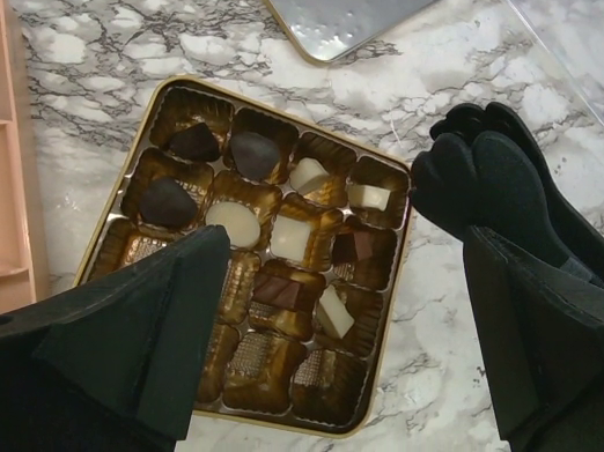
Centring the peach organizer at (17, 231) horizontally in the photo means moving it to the right.
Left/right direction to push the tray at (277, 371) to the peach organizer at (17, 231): left.
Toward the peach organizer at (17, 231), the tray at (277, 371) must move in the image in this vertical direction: up.
